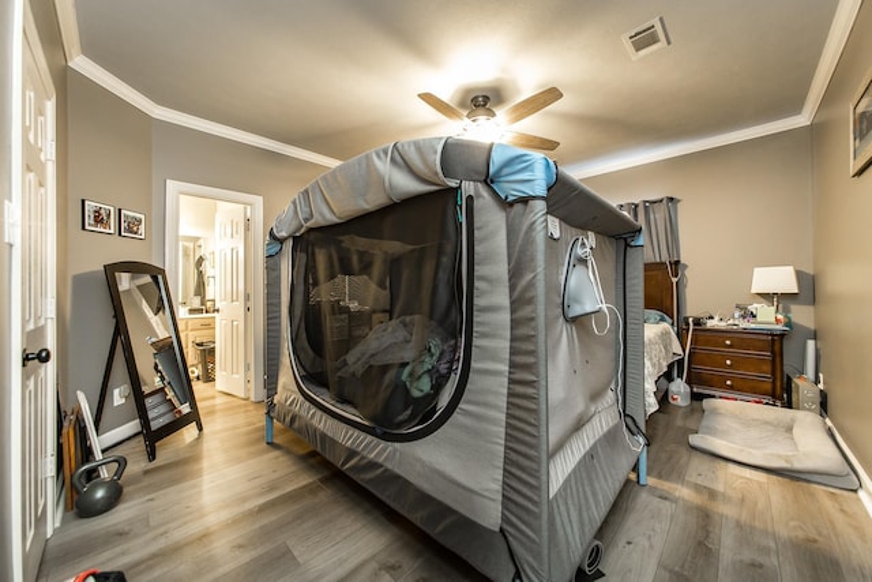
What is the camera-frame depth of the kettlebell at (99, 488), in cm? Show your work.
Edges: (100, 459), (100, 515)
True span parallel to the image plane ≈ 28.1 cm
Span in the image = 515 − 459 = 56 px
Focal length ≈ 350 px
Distance from the camera = focal length × true span / span in the image = 350 × 28.1 / 56 = 175.6 cm
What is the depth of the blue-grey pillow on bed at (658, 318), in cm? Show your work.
Edges: (644, 316), (672, 319)
True span parallel to the image plane ≈ 29.2 cm
Span in the image = √((672 − 644)² + (319 − 316)²) = 28 px
Distance from the camera = focal length × true span / span in the image = 350 × 29.2 / 28 = 365.0 cm
